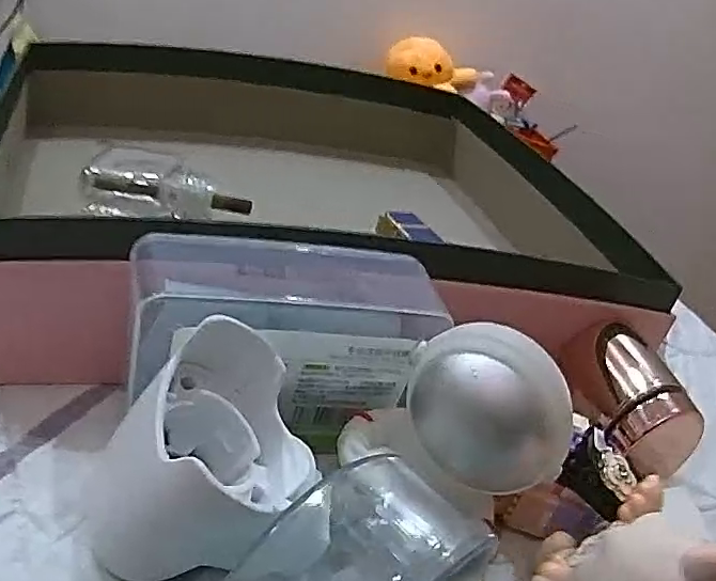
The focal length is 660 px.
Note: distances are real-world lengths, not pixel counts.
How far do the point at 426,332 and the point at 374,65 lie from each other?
1326 millimetres

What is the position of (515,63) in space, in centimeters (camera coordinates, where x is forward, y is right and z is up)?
(146.4, 38.8, 53.9)

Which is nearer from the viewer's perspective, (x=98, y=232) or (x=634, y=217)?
(x=98, y=232)

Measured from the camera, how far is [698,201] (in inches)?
69.30

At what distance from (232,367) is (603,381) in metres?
0.15

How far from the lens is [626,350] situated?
9.69 inches

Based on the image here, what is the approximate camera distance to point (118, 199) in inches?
10.20

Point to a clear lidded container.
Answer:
(280,283)

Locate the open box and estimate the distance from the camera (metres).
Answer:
[37, 319], 0.178 metres

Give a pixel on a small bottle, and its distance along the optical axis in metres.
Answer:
(168, 189), 0.273 metres

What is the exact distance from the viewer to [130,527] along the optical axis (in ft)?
0.43

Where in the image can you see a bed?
[15, 486]

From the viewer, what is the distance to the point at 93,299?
18.2 cm

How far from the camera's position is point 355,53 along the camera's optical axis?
4.549ft

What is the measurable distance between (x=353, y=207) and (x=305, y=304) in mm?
194

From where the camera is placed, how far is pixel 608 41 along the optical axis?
4.816 feet

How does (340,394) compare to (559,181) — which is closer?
(340,394)

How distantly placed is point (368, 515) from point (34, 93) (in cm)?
32.6

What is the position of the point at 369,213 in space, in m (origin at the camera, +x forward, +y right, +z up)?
(0.357, 0.007, 0.042)

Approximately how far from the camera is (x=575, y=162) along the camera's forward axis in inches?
64.23

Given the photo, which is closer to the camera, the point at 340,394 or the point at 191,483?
the point at 191,483
